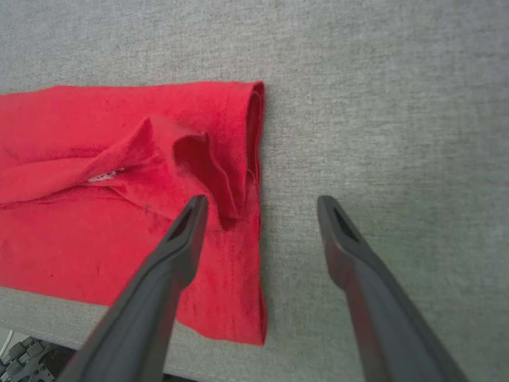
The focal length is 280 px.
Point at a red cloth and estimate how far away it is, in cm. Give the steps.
Location: (54, 235)
Endpoints: (81, 87), (81, 301)
Apparent size = 301 - 87 = 214 px
Physical size ≈ 13.2 cm
Distance from the camera = focal length * physical size / apparent size = 280 * 13.2 / 214 = 17.3 cm
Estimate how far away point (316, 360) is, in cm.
13.0
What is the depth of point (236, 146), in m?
0.133
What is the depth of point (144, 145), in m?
0.139
